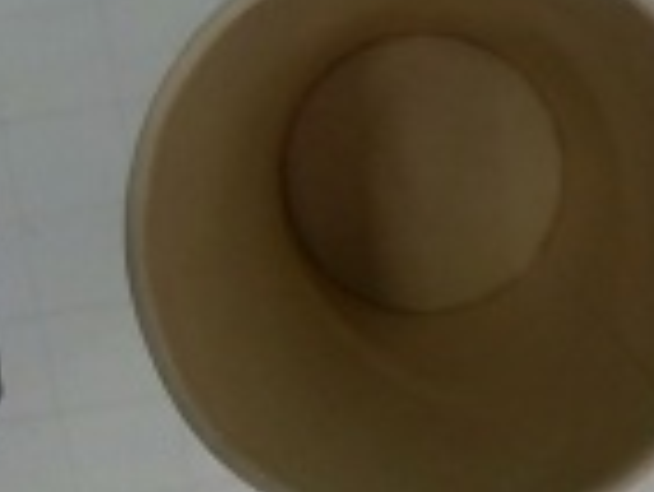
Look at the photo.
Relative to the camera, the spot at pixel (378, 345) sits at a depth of 18.2 centimeters.
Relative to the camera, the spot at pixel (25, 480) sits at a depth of 21.1 centimeters.
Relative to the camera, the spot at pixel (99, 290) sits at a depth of 20.4 centimeters.
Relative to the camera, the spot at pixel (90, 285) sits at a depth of 20.4 centimeters.
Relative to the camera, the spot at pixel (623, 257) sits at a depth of 15.7 centimeters.
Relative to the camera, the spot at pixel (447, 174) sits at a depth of 19.2 centimeters.
